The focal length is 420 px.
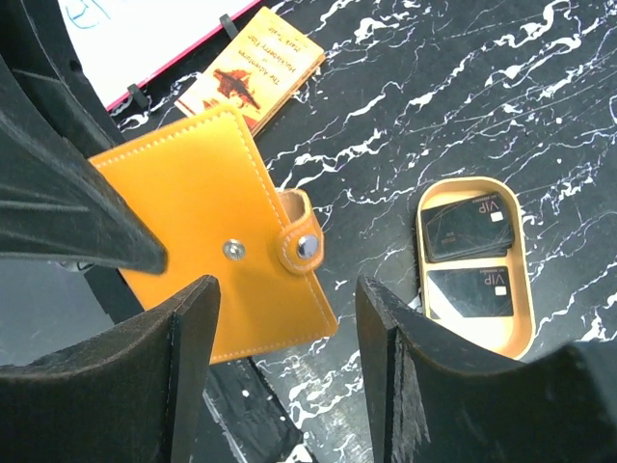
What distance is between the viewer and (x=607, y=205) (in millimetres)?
450

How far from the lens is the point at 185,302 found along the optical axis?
0.11 meters

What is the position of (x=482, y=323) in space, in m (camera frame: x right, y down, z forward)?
(0.184, 0.098, 0.441)

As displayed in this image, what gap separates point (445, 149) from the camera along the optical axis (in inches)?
19.42

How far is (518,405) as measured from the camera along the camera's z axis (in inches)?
1.76

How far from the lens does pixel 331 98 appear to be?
1.744 ft

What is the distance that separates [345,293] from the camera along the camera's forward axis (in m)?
0.48

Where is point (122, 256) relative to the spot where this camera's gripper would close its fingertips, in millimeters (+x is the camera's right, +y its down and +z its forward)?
(-65, -9, 15)

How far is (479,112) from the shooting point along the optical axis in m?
0.50

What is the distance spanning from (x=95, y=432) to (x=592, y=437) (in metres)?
0.06

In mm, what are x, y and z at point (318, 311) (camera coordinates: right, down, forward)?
(4, 32, 170)

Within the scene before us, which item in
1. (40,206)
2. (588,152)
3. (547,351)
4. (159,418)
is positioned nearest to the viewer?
(159,418)

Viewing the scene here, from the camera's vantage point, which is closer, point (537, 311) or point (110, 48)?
point (537, 311)

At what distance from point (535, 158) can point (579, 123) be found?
0.211ft

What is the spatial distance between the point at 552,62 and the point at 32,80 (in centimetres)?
53.8

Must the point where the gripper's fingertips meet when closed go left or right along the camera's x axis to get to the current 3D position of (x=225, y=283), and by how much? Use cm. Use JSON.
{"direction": "left", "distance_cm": 2.5}

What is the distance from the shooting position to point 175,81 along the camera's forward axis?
571 millimetres

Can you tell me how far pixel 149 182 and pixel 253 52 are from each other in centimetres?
44.0

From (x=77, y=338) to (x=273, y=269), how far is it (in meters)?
0.47

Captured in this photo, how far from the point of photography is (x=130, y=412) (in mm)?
72

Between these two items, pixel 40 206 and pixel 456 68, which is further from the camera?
pixel 456 68

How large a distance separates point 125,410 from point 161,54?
0.57 metres

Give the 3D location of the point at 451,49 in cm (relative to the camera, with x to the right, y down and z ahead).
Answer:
(17.7, -22.5, 51.8)

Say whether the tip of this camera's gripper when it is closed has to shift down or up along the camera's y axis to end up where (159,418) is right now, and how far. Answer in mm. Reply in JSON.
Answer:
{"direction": "down", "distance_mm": 20}

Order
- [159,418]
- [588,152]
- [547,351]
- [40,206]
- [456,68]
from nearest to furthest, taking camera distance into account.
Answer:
[159,418] < [40,206] < [547,351] < [588,152] < [456,68]

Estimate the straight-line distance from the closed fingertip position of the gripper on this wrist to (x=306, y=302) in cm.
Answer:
2.3

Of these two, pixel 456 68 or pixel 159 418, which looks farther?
pixel 456 68
